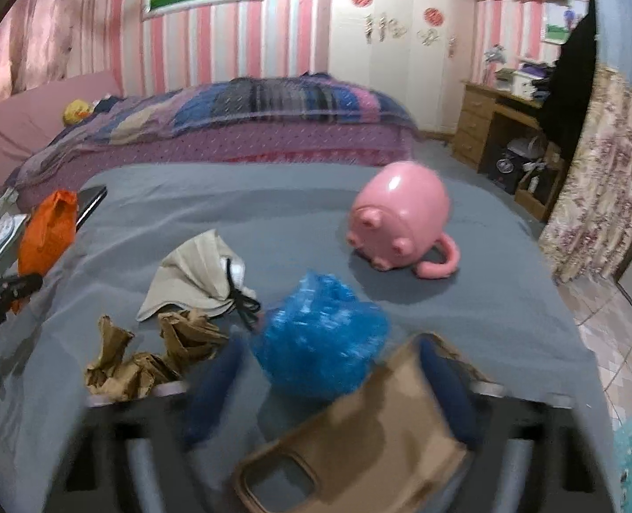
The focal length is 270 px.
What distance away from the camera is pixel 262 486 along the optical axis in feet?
0.32

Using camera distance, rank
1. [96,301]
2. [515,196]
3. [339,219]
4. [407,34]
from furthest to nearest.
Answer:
[407,34], [515,196], [339,219], [96,301]

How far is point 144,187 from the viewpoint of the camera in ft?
1.07

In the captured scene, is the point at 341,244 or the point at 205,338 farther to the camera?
the point at 341,244

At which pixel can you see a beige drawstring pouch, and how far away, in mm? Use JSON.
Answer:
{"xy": [200, 276], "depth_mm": 180}

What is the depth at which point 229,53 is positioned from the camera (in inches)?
83.77

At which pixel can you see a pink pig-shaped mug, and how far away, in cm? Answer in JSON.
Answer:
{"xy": [400, 223], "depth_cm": 18.6}

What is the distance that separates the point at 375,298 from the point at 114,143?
118.9cm

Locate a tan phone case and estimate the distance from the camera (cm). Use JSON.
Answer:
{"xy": [359, 461], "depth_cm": 10.7}

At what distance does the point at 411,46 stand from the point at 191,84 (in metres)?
2.24

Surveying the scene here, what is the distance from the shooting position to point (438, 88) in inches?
85.97

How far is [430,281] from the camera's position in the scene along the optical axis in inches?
8.17

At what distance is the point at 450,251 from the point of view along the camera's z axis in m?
0.22

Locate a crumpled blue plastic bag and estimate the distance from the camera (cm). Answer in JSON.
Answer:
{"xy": [323, 338], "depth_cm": 10.0}

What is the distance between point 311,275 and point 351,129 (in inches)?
41.18

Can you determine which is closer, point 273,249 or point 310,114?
point 273,249

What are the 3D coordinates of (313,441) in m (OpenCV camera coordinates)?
(-0.003, 0.095, 0.116)

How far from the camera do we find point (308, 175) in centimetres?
33.0

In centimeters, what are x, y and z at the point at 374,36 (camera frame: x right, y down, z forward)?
(49.6, -197.2, 180.2)

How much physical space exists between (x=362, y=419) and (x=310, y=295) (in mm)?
76

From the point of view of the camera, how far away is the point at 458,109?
7.677ft
